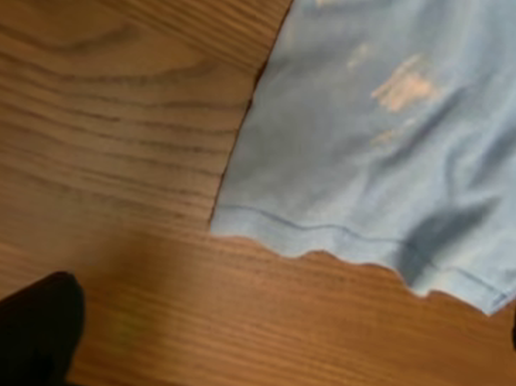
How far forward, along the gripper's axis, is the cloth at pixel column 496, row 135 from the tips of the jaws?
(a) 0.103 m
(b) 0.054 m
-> a
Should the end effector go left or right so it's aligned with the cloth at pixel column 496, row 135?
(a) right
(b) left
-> a
